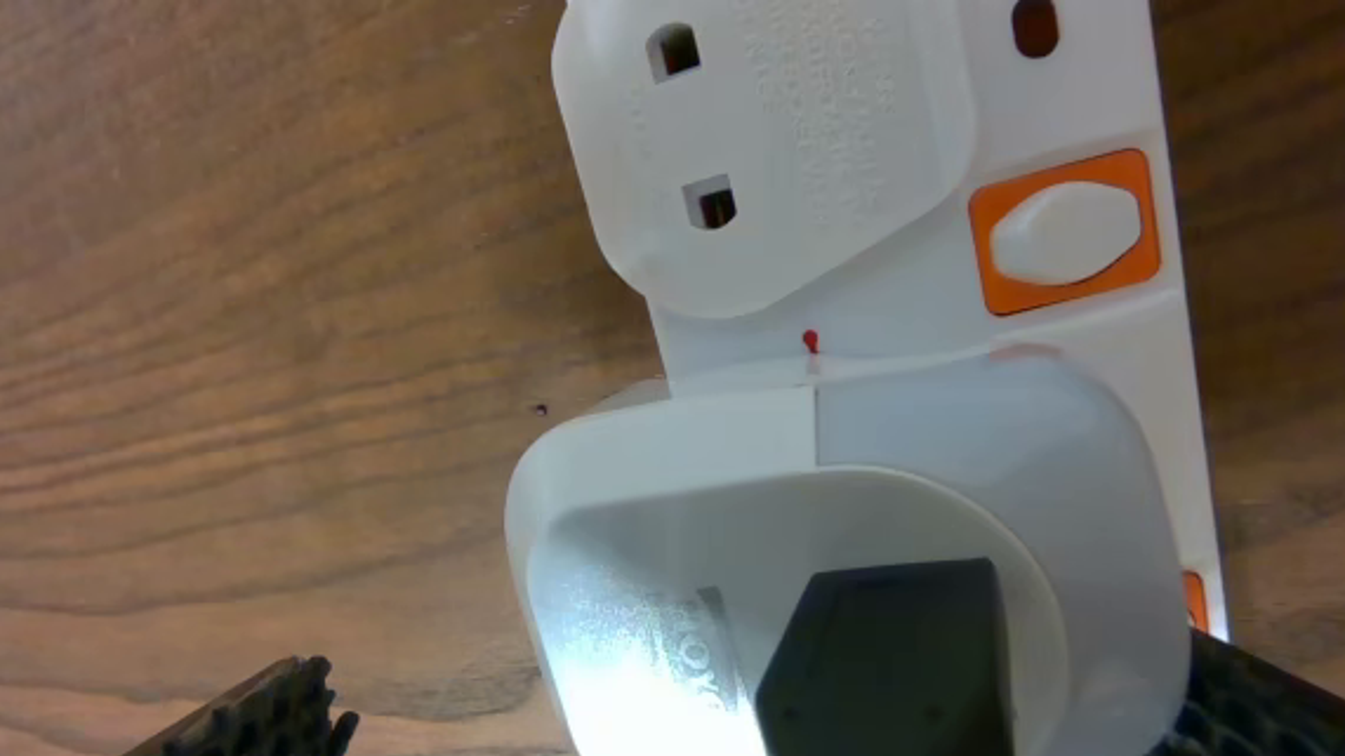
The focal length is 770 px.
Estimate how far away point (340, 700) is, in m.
0.180
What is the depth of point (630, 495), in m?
0.076
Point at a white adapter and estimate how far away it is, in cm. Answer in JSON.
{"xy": [872, 166], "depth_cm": 8.8}
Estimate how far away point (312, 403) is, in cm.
15.9
